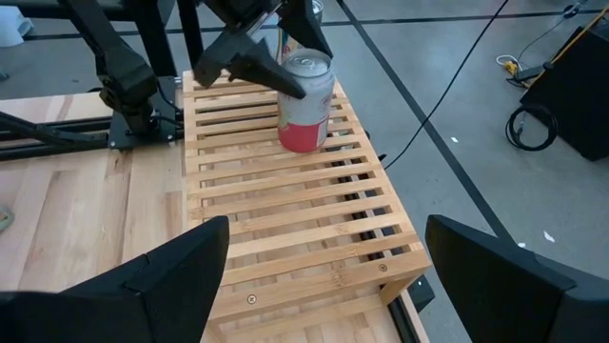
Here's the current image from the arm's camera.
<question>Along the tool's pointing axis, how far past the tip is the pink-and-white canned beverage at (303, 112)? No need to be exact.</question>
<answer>approximately 0.27 m</answer>
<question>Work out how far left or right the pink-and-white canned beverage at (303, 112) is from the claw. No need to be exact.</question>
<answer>left: 0.01 m</answer>
